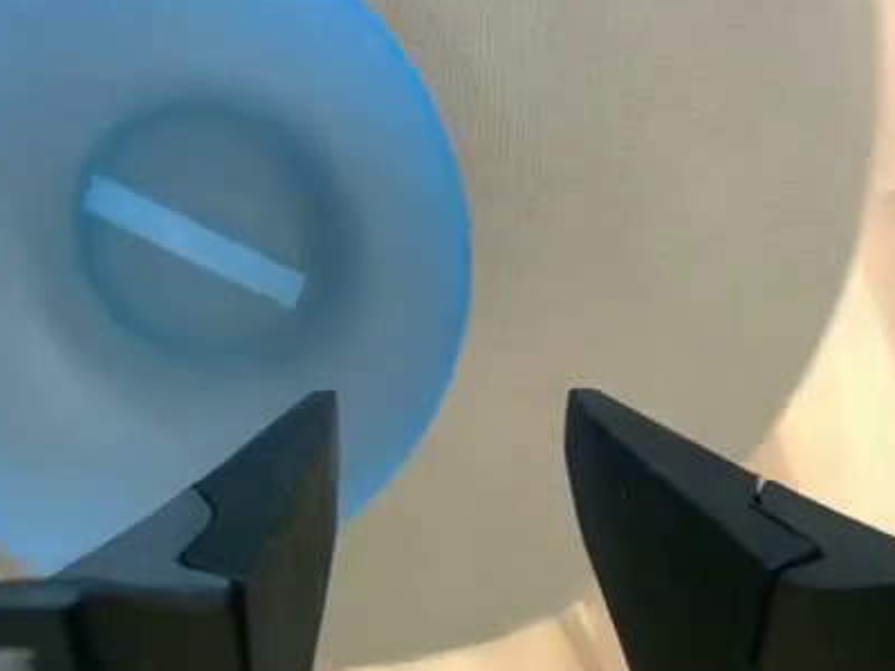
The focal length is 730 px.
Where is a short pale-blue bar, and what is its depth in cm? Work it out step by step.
Position in the image: (191, 243)
Endpoints: (88, 189), (298, 294)
Apparent span = sqrt((298 - 88)^2 + (294 - 189)^2) = 235 px
Physical span ≈ 7.7 cm
Distance = focal length * physical span / apparent span = 730 * 7.7 / 235 = 23.9 cm
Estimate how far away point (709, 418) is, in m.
0.25
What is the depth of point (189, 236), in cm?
24.3
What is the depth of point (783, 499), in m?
0.07
